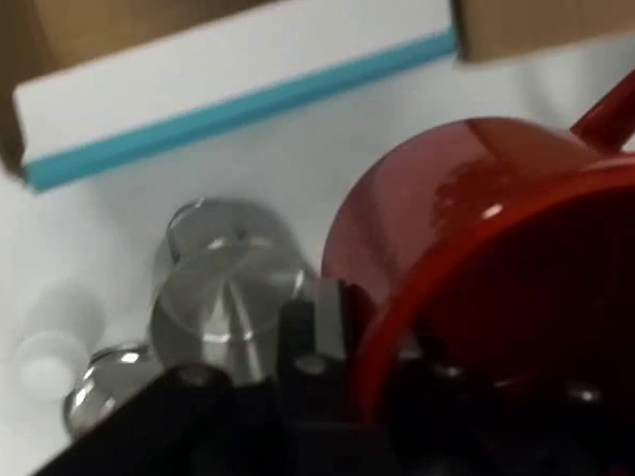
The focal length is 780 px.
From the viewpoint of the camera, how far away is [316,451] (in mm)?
102

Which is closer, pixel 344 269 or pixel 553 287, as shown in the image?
pixel 344 269

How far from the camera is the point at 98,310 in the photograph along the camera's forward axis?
1.437 feet

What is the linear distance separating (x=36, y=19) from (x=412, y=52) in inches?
8.43

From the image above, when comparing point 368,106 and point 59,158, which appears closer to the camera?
point 59,158

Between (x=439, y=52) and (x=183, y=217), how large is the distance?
0.703 ft

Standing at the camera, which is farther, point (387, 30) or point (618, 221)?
point (387, 30)

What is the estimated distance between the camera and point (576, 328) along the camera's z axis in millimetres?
209

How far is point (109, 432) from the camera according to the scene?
105mm

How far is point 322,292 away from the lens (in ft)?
0.54

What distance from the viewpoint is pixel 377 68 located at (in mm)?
248

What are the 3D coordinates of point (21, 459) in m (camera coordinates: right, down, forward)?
(-0.186, 0.140, 0.466)

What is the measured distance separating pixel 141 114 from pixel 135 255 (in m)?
0.20

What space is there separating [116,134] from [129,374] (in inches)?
9.66

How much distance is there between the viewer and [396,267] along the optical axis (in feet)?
0.44

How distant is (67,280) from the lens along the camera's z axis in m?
0.43

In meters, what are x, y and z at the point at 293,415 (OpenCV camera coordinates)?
(-0.004, 0.026, 0.113)

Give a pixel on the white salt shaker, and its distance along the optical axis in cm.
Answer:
(52, 355), 37.8 cm
